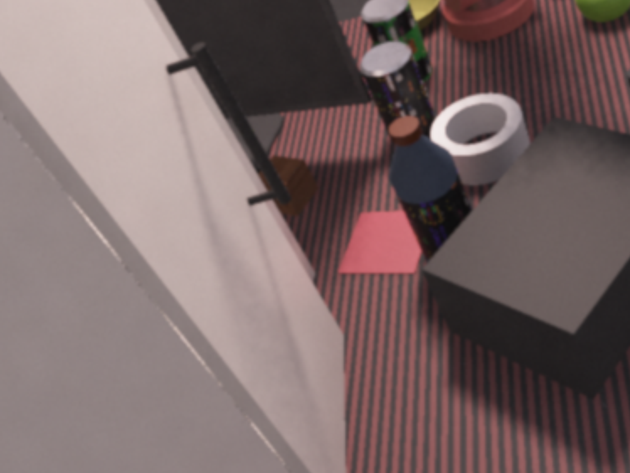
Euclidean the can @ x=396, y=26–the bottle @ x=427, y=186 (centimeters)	35
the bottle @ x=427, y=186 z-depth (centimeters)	82
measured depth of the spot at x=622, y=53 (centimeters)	105
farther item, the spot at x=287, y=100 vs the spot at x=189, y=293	spot at x=287, y=100
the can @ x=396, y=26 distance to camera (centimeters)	109
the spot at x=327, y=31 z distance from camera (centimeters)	98
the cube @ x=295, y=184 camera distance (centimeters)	106
